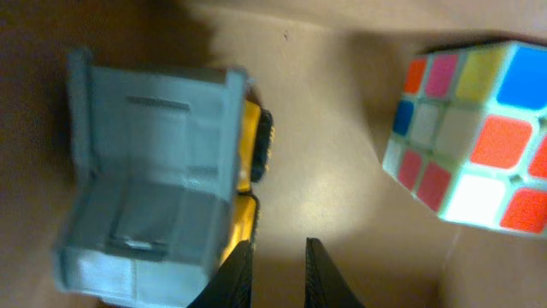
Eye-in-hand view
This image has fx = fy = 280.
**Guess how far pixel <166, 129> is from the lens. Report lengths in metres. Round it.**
0.08

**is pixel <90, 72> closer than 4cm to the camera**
No

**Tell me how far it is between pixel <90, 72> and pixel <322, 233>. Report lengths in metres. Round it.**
0.13

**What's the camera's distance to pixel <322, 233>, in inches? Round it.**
6

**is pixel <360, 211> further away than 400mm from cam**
No

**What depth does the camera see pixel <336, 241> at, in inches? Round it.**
6

